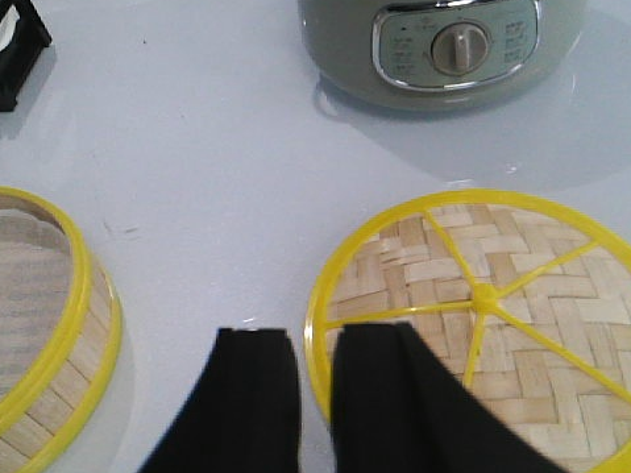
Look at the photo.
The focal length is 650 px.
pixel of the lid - (x=497, y=332)
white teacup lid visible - No.
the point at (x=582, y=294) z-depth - 39.4 cm.
